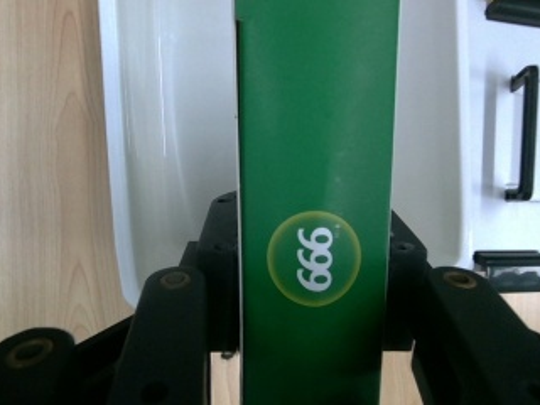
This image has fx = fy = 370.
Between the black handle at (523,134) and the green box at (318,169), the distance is 29.1 cm.
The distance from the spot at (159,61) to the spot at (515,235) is 33.2 cm.
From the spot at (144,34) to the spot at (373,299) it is 26.9 cm.
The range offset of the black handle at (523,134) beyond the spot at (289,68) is 22.0 cm.
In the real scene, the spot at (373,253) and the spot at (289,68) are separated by 3.7 cm, point to point.
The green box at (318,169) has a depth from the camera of 6.6 cm.
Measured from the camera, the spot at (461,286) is 7.2 cm away.
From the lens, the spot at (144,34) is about 26.8 cm away.
